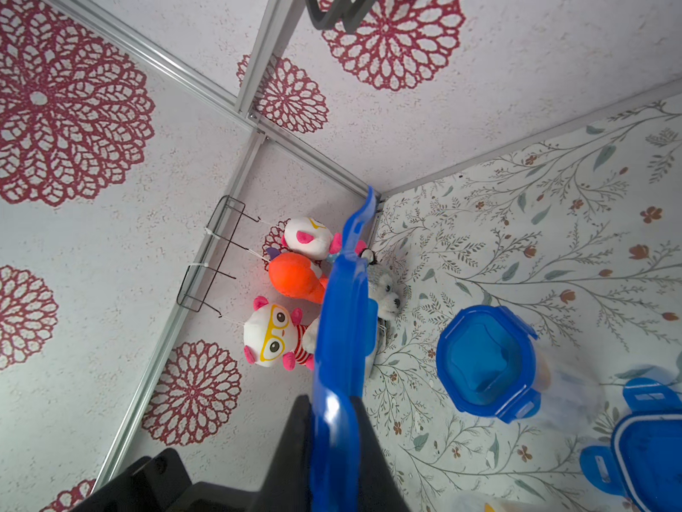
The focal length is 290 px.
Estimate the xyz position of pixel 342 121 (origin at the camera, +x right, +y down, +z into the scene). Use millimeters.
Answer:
(3, -277, 627)

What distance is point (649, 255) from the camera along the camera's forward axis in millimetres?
302

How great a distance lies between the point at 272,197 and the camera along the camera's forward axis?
0.726 m

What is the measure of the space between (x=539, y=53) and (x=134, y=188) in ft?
2.413

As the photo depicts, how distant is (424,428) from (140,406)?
0.549 meters

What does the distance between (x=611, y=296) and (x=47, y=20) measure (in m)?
0.991

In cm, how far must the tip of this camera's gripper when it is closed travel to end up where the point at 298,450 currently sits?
2.7

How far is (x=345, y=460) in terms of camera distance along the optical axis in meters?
0.071

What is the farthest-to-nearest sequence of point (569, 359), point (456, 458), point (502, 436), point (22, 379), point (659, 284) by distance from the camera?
point (22, 379)
point (456, 458)
point (502, 436)
point (569, 359)
point (659, 284)

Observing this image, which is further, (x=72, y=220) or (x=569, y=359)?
(x=72, y=220)

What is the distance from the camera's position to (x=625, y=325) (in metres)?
0.298

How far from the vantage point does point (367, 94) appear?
1.769ft

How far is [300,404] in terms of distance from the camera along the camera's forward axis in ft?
0.290

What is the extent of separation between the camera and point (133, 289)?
577 mm

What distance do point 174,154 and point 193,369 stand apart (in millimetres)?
451

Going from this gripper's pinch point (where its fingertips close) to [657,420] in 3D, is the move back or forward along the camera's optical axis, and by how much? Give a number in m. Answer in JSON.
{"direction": "forward", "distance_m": 0.161}

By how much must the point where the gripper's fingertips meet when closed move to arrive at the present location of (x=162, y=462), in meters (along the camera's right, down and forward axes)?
(-0.085, 0.046, 0.043)

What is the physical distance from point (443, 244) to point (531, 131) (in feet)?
0.736

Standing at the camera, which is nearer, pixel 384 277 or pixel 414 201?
pixel 384 277

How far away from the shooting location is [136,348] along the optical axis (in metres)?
0.578

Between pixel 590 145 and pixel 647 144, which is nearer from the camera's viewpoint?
pixel 647 144

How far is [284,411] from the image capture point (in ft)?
2.386

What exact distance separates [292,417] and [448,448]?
40.4 centimetres

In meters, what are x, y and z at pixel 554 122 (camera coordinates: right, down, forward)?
(0.337, -0.197, 0.463)

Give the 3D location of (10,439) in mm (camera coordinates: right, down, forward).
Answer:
(-588, 304, 486)

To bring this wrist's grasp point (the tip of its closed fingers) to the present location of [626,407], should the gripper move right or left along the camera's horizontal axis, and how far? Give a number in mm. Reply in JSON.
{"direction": "right", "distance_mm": 265}

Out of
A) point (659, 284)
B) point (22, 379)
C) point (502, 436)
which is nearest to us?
point (659, 284)
